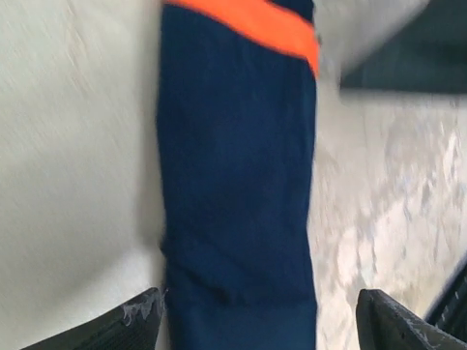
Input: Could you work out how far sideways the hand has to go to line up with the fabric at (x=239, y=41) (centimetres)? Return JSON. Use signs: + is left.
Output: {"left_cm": 1.9}
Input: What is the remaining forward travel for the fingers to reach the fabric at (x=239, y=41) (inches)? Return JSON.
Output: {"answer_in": 5.7}
